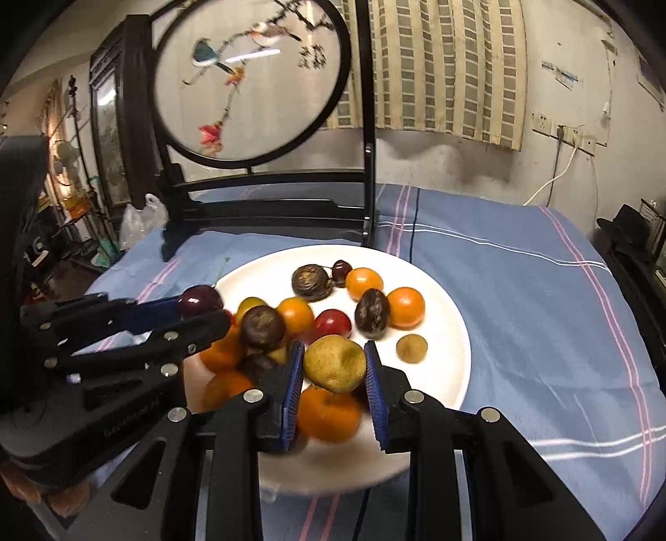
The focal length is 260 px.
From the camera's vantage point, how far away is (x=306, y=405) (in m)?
0.150

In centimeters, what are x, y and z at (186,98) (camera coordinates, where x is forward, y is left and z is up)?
(24.6, 20.8, 26.1)

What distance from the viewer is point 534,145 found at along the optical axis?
2.089ft

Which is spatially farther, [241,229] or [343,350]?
[241,229]

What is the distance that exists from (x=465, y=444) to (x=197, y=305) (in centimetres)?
14.7

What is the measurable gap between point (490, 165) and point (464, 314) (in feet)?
2.766

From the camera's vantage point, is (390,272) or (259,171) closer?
(390,272)

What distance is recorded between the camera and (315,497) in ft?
0.421

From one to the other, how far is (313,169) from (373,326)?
0.733ft

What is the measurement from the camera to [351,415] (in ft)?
0.481

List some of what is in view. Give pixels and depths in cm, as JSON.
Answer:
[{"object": "blue tablecloth", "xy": [520, 300], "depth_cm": 25.0}]

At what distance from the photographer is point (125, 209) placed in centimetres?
116.4

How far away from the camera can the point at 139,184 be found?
41.60 inches

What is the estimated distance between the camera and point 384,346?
0.220 metres

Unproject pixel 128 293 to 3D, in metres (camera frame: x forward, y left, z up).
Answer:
(0.300, 0.316, -0.016)

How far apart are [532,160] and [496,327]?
902 millimetres

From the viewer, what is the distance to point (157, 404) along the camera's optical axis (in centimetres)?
6.4

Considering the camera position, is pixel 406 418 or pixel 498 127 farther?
pixel 498 127
